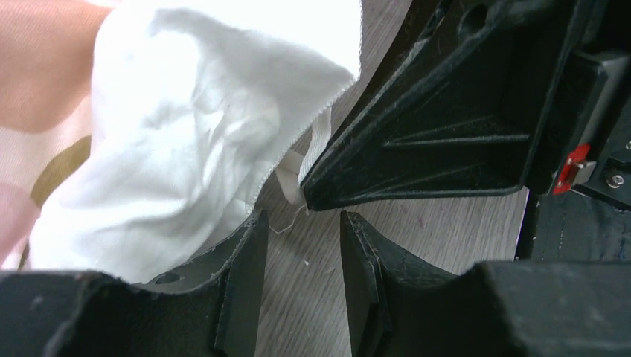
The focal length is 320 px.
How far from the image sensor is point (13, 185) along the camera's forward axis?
8.3 cm

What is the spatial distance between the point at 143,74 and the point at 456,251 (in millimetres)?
221

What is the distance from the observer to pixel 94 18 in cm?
8.5

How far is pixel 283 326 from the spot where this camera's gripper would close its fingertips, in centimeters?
8.8

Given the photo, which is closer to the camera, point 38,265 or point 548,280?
point 548,280

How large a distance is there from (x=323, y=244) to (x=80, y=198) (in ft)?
0.542

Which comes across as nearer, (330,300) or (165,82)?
(165,82)

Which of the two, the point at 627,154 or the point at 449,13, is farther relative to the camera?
the point at 627,154

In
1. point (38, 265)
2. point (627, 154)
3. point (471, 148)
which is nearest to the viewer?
point (38, 265)

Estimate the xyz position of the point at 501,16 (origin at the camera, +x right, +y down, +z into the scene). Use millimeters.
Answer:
(50, -44, 85)

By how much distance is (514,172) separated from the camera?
0.387 feet

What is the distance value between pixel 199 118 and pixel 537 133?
0.107 meters

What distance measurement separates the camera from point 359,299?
0.100 metres

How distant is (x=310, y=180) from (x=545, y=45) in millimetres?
85

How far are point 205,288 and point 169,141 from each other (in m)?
0.039

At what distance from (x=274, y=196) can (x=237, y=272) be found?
0.153m

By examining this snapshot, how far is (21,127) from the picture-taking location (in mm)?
82

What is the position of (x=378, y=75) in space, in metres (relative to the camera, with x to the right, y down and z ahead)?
(0.023, -0.038, 0.119)

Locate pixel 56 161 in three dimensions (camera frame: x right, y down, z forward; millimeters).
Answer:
(-75, -5, 92)

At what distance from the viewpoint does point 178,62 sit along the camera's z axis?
0.265 feet

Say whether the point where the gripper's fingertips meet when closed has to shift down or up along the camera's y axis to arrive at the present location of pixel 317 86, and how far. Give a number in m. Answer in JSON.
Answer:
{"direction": "up", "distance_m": 0.047}

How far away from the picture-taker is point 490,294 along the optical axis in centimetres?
3.5

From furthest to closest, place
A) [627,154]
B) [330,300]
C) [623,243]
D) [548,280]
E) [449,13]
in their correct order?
1. [627,154]
2. [623,243]
3. [330,300]
4. [449,13]
5. [548,280]

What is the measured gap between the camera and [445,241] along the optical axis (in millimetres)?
231

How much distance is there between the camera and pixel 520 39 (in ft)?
0.325

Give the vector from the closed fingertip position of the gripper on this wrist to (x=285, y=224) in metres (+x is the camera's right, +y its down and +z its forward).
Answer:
(-0.018, 0.014, 0.078)

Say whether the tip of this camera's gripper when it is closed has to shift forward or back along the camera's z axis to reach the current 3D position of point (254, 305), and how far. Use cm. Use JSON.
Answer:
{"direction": "back", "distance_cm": 4.4}
